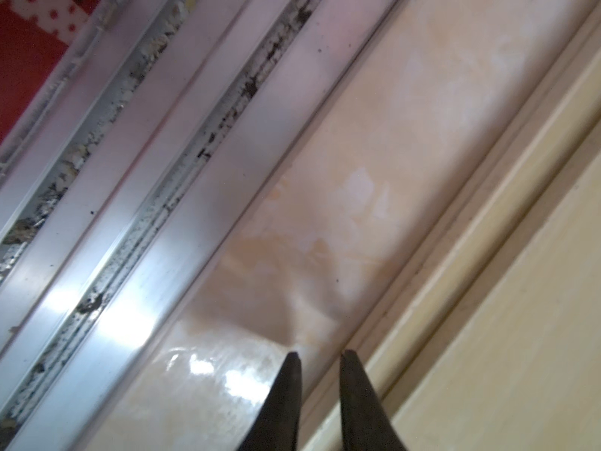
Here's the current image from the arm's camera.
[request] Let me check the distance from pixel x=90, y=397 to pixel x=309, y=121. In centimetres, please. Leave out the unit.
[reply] 13.1
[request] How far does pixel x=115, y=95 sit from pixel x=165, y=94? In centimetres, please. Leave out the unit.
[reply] 2.1
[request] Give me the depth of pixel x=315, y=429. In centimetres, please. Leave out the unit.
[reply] 10.1
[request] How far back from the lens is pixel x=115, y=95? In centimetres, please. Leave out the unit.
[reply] 11.2
